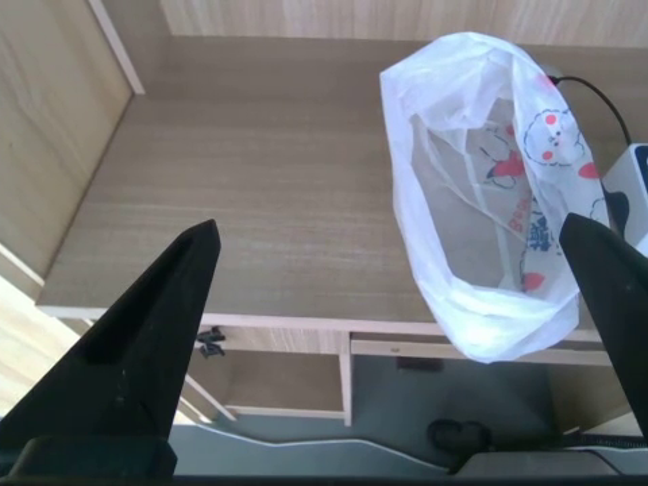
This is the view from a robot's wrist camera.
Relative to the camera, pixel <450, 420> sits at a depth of 1053 mm.
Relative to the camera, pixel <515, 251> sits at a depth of 480 mm.
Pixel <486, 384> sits 1097 mm from the camera.
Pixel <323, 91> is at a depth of 640 mm.
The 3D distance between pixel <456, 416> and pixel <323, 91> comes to 822 mm.
